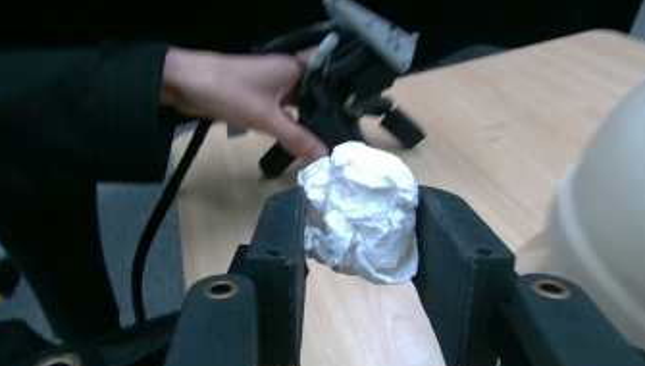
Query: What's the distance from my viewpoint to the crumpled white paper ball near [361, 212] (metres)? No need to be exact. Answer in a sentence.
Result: The distance from the camera to the crumpled white paper ball near [361, 212] is 0.09 m.
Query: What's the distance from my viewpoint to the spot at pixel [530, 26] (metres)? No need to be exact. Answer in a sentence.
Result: The distance from the camera to the spot at pixel [530, 26] is 1.33 m.
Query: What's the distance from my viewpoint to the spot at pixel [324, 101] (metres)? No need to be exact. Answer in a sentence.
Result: The distance from the camera to the spot at pixel [324, 101] is 0.30 m.
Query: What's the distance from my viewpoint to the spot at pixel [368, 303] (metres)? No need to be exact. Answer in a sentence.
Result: The distance from the camera to the spot at pixel [368, 303] is 0.27 m.
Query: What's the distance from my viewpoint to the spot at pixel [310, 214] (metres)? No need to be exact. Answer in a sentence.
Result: The distance from the camera to the spot at pixel [310, 214] is 0.10 m.
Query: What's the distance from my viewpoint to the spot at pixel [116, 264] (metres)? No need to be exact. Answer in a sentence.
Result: The distance from the camera to the spot at pixel [116, 264] is 1.26 m.
